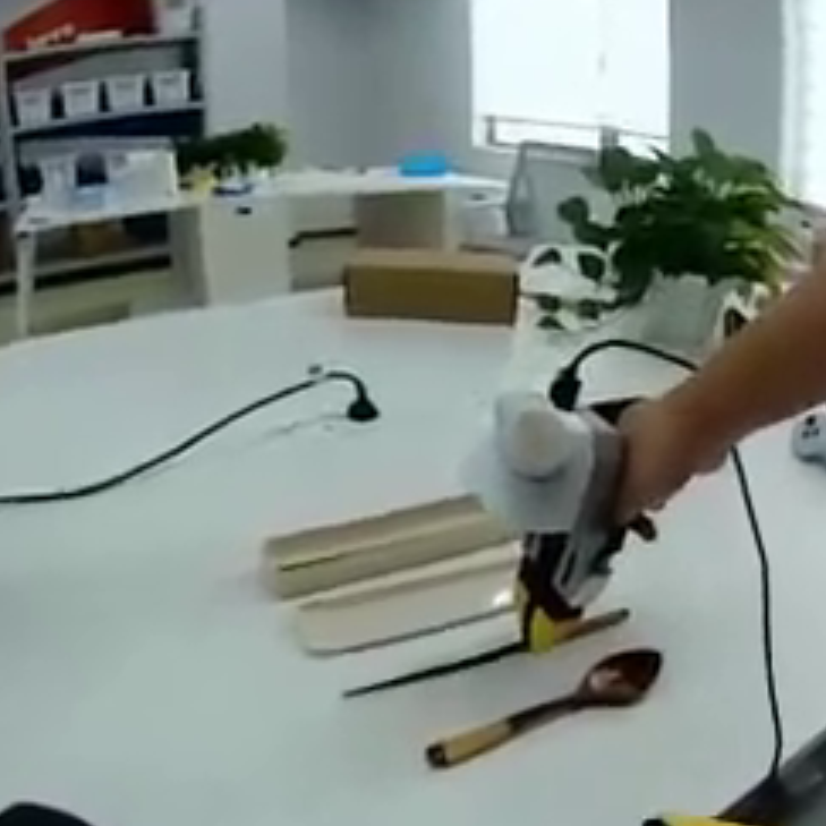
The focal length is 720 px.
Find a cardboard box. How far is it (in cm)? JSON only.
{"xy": [460, 287], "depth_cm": 110.5}
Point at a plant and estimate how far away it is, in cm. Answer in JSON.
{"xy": [695, 215], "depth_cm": 97.3}
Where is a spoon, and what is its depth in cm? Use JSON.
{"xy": [627, 674], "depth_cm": 44.9}
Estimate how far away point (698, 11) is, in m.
2.191
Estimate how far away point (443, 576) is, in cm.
56.7
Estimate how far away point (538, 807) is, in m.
0.379
